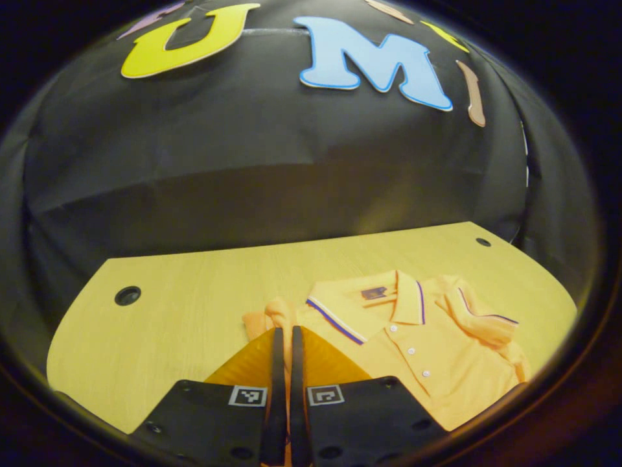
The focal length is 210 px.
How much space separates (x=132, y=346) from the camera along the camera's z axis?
0.486ft

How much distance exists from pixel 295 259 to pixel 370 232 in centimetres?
21.4

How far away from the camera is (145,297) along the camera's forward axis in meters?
0.24

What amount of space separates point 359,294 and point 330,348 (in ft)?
0.59

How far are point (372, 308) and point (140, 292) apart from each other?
0.37 m

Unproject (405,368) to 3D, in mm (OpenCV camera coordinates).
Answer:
(110, 163, 164)

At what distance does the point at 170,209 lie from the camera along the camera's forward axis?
34.4 centimetres

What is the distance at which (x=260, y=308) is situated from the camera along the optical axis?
256 millimetres

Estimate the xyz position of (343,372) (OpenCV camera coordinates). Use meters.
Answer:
(0.019, 0.078, 0.081)

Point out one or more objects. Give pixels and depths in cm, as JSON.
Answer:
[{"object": "pale wooden table", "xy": [183, 311], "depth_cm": 23.0}]

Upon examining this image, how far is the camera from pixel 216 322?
0.735 feet

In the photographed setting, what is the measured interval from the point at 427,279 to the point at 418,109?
41.1 cm

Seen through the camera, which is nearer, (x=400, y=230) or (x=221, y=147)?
(x=221, y=147)

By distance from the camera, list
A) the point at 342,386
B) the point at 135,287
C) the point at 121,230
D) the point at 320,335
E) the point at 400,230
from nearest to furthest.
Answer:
1. the point at 342,386
2. the point at 320,335
3. the point at 135,287
4. the point at 121,230
5. the point at 400,230

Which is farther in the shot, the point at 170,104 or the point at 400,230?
the point at 400,230

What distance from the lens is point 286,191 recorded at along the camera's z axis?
1.271 feet

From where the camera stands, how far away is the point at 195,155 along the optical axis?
312 mm

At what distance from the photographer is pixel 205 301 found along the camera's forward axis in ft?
0.84
